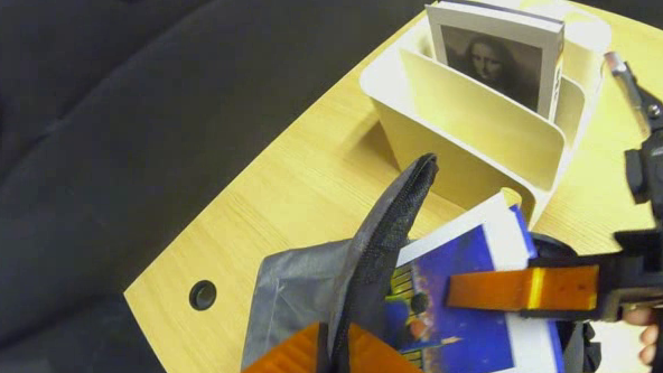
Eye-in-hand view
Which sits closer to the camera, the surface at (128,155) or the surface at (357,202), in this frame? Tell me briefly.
The surface at (128,155), I think.
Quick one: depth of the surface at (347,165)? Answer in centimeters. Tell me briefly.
Somewhere near 57 centimetres.
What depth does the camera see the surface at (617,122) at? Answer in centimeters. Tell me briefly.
About 44 centimetres from the camera.
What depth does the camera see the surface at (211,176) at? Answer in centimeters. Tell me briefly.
About 57 centimetres.
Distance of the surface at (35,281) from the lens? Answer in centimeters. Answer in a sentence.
I'd say 40 centimetres.
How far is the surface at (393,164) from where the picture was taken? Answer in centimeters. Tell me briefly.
About 54 centimetres.
